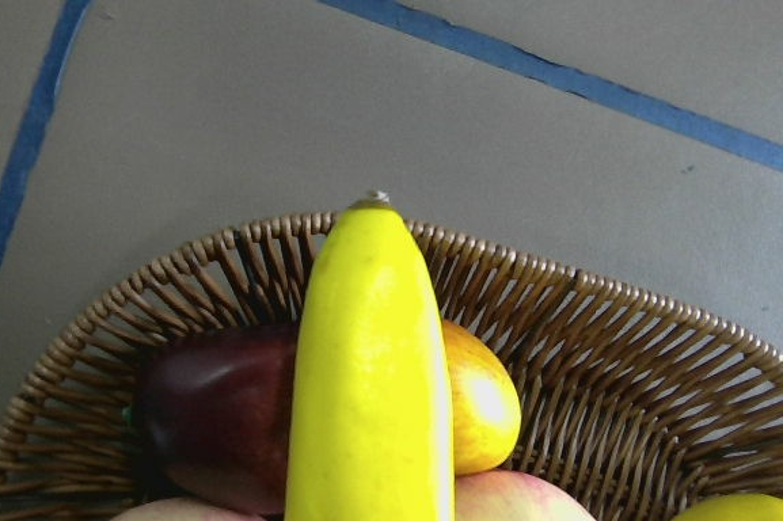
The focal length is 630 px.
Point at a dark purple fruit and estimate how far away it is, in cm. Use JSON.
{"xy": [220, 419], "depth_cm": 17.7}
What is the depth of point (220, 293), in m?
0.204
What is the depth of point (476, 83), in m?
0.243
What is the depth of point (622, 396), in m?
0.238
